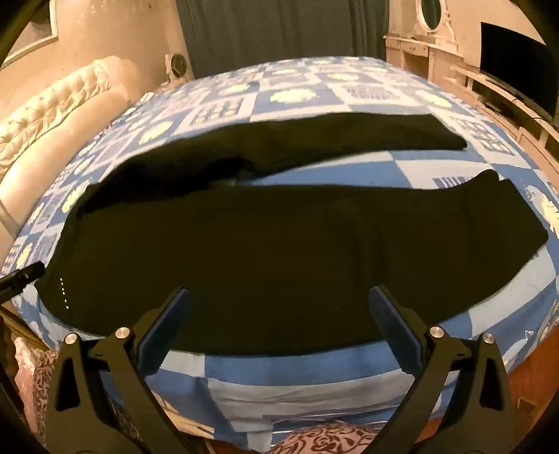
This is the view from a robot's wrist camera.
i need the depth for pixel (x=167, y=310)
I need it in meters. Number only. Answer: 0.08
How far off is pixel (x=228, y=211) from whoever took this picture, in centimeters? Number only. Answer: 24
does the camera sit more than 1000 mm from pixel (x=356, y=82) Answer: no
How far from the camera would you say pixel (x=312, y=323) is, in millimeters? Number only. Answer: 151
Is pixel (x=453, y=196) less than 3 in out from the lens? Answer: no
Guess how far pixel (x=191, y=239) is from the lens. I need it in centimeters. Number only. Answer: 22
